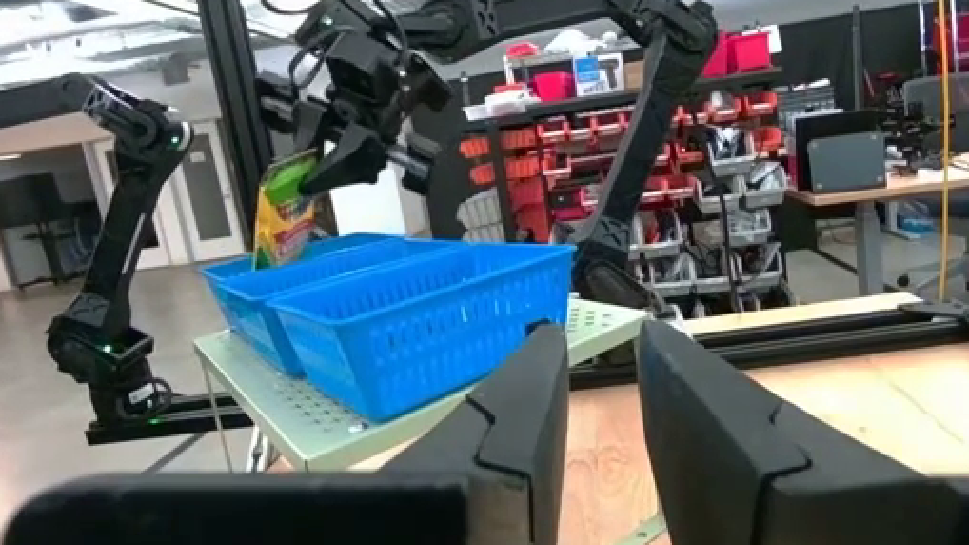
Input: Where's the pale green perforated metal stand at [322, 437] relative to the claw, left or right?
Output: left
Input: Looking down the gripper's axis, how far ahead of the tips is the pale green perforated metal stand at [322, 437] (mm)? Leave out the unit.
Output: 147
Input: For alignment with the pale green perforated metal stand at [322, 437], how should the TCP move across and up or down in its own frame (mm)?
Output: left 116, down 136
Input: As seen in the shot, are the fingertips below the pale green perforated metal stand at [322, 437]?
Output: no
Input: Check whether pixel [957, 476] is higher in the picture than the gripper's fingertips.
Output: no
